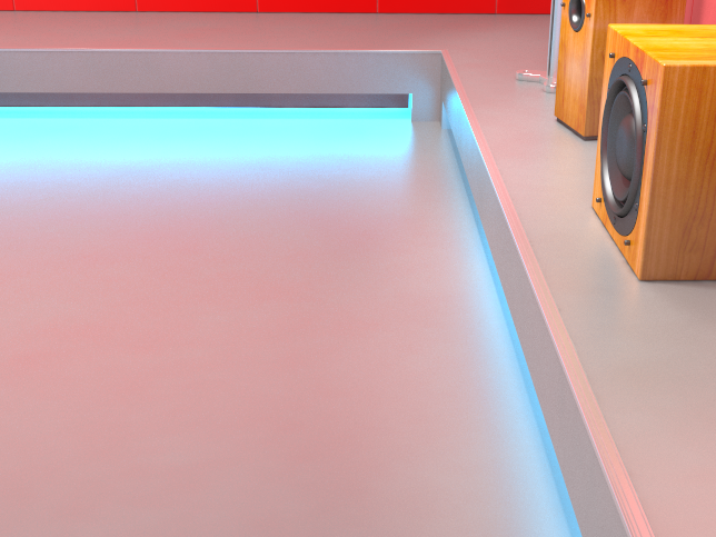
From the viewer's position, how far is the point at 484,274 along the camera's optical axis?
7.39ft

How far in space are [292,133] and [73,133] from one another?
2.39 feet

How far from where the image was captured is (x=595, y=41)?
2259 millimetres

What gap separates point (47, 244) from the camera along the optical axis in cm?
243

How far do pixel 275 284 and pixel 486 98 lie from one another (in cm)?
92

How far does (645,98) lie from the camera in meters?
1.55

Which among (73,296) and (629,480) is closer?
(629,480)

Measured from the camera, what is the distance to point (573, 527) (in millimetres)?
1425

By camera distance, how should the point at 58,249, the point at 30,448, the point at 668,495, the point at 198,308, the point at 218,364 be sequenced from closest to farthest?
the point at 668,495
the point at 30,448
the point at 218,364
the point at 198,308
the point at 58,249

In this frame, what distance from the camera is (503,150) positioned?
89.9 inches

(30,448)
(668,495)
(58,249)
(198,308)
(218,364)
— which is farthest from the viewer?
(58,249)

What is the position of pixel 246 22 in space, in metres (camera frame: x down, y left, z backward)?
(-0.97, 0.44, -3.88)

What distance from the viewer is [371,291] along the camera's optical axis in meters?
2.17

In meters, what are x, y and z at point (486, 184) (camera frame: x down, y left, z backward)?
(-0.19, -0.29, -2.18)

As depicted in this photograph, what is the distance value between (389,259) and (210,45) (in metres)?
1.48

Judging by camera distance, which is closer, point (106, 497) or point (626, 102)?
point (106, 497)

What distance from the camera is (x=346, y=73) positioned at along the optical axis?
3.40 metres

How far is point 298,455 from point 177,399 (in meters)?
0.28

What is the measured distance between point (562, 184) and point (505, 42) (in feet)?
5.22

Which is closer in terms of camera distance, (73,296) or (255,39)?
(73,296)

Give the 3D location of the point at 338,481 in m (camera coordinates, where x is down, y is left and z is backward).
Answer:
(0.33, 0.03, -1.53)

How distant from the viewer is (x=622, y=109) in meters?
1.73

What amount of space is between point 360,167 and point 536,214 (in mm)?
1156
